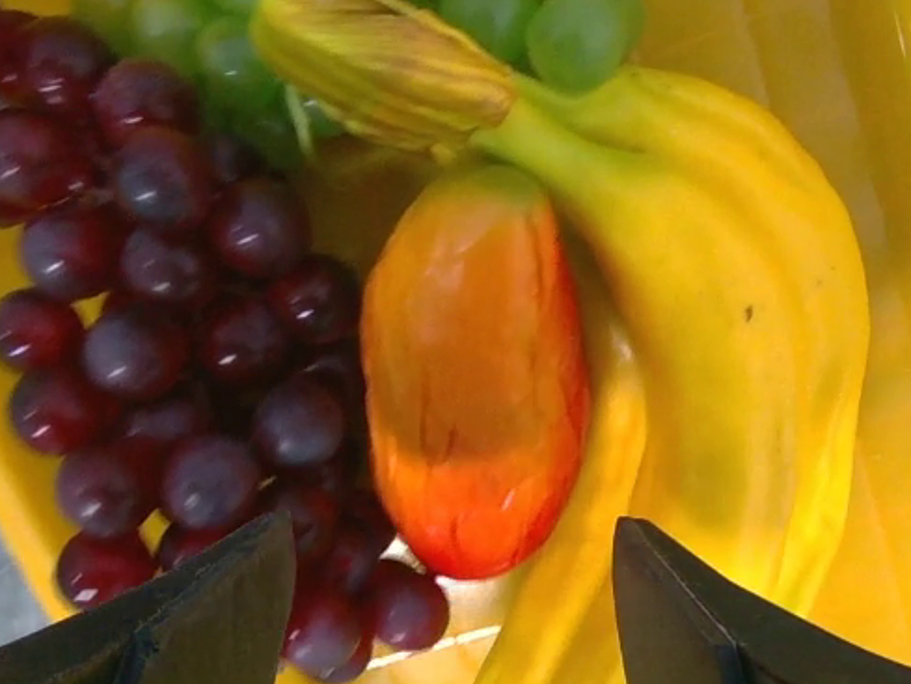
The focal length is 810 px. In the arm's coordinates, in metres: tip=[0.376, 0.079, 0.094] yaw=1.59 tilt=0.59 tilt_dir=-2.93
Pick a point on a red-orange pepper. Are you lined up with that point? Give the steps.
Red-orange pepper: at (474, 371)
Going straight down, the gripper lands at: (472, 492)
Error right in the image ~ 0.002 m
Error up in the image ~ 0.028 m
Image right, in the arm's axes = (cos(yaw), sin(yaw)) = (cos(1.59), sin(1.59)) = (-0.019, 1.000)
Image up, in the arm's axes = (-sin(yaw), cos(yaw)) = (-1.000, -0.019)
Move = error right * image right + error up * image up = 0.002 * (-0.019, 1.000) + 0.028 * (-1.000, -0.019) = (-0.028, 0.001) m
New position = tip + move = (0.376, 0.079) + (-0.028, 0.001) = (0.348, 0.080) m
Distance to move = sqrt((-0.028)**2 + 0.001**2) = 0.028 m
Lined up (within 0.02 m)? 0.028 >= 0.02, so no
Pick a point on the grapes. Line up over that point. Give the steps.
Grapes: at (144, 315)
Going straight down, the gripper lands at: (472, 492)
Error right in the image ~ -0.069 m
Error up in the image ~ 0.036 m
Image right, in the arm's axes = (cos(yaw), sin(yaw)) = (cos(1.59), sin(1.59)) = (-0.019, 1.000)
Image up, in the arm's axes = (-sin(yaw), cos(yaw)) = (-1.000, -0.019)
Move = error right * image right + error up * image up = -0.069 * (-0.019, 1.000) + 0.036 * (-1.000, -0.019) = (-0.035, -0.070) m
New position = tip + move = (0.376, 0.079) + (-0.035, -0.070) = (0.341, 0.009) m
Distance to move = sqrt((-0.035)**2 + (-0.070)**2) = 0.078 m
Already lined up (within 0.02 m)? 0.078 >= 0.02, so no
